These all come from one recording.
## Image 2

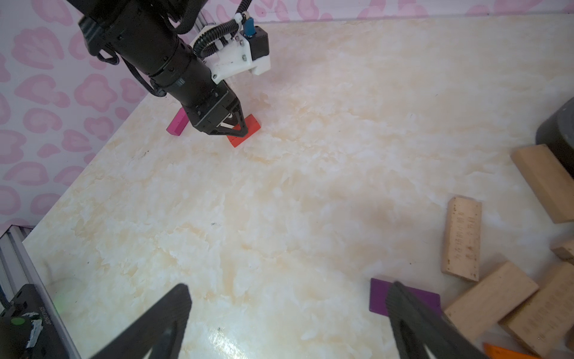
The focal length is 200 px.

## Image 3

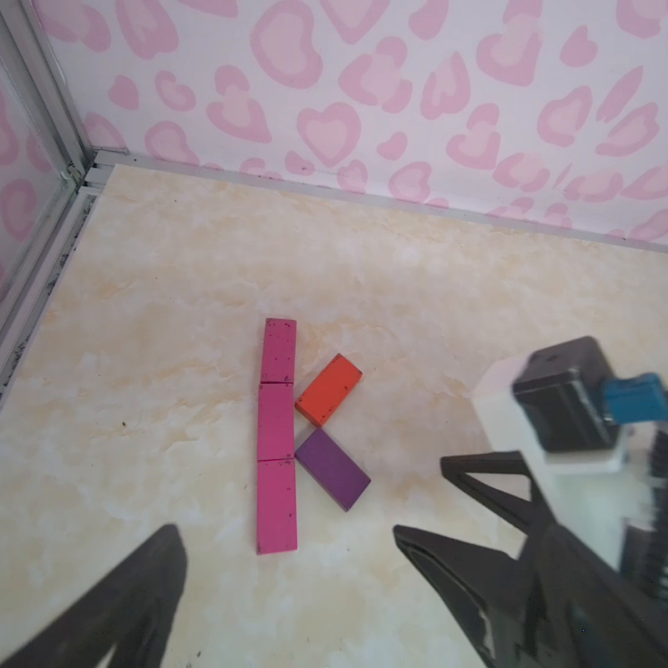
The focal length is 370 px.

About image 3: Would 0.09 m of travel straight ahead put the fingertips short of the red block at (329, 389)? yep
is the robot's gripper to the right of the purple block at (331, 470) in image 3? yep
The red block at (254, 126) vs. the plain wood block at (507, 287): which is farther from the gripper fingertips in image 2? red block
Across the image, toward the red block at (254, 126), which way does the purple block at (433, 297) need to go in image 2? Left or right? left
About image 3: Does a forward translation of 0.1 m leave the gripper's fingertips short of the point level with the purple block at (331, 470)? yep
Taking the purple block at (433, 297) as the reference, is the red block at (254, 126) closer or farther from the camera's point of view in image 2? farther
